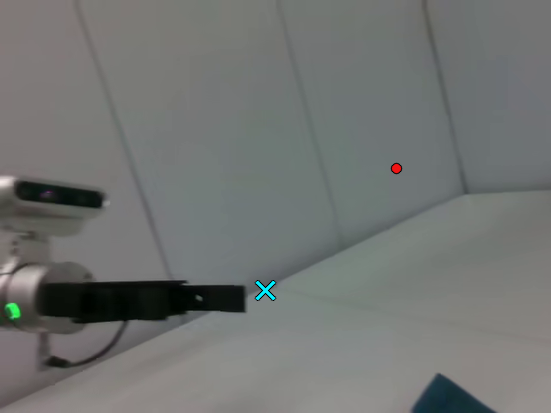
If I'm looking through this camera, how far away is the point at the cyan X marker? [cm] 96.0
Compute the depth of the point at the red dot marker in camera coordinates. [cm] 117.4
